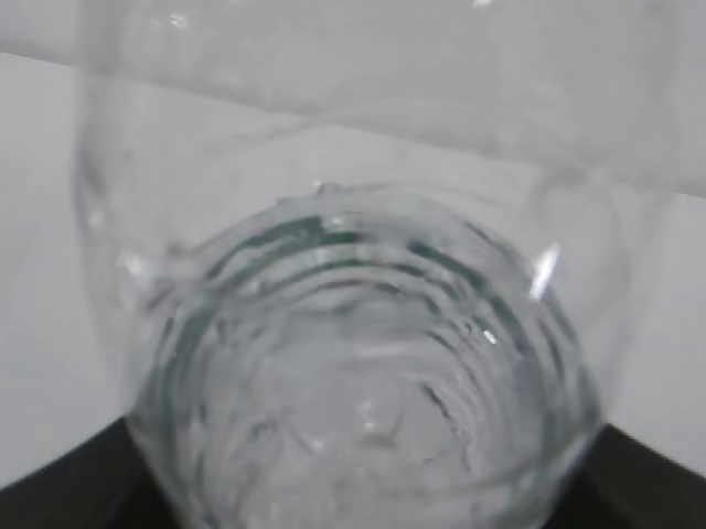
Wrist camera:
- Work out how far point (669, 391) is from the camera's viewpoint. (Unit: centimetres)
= 27.0
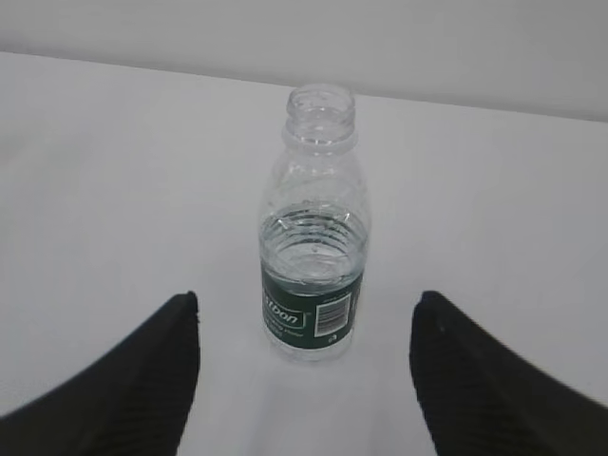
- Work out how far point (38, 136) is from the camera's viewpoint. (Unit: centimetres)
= 46.1
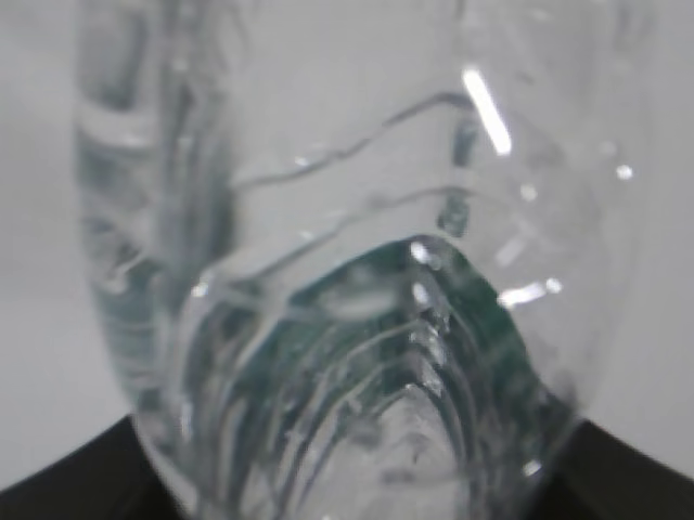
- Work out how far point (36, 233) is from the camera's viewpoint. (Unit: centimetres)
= 26.1
